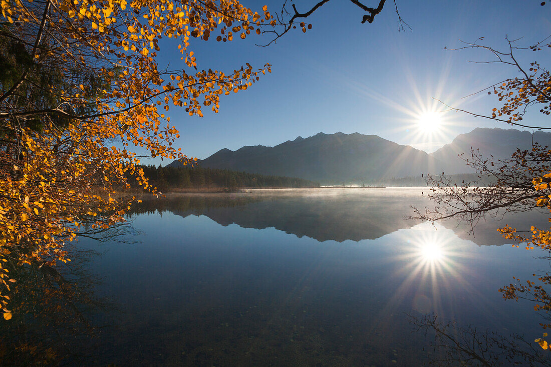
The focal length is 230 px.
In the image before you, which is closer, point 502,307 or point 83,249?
point 502,307

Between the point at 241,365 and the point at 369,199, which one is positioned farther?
the point at 369,199

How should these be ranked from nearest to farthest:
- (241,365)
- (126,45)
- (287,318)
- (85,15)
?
(85,15)
(126,45)
(241,365)
(287,318)

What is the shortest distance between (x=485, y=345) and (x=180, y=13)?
10806mm

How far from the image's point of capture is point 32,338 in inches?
237

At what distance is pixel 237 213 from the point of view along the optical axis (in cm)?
3244

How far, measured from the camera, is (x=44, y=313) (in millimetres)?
7262

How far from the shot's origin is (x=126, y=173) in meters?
79.9

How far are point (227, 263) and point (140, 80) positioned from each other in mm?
10552

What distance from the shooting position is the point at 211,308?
794 centimetres

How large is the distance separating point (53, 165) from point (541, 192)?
11.0 metres

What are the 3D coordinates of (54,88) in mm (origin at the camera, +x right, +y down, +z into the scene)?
(-5678, -2449, 5840)

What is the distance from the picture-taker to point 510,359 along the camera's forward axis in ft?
18.6

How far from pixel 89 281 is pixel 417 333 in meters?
12.7

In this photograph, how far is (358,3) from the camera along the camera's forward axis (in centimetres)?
499

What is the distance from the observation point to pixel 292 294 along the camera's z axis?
904 centimetres

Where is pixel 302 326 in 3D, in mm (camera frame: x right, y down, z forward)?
(815, 4357, 6902)

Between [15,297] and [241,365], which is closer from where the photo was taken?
[241,365]

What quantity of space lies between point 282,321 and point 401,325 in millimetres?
3696

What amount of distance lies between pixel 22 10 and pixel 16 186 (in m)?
3.28

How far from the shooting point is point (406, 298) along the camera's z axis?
874 cm

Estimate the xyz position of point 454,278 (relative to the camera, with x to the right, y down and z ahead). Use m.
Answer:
(8.51, 4.50, 10.79)

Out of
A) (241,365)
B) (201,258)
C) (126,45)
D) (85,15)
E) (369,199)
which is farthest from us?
(369,199)
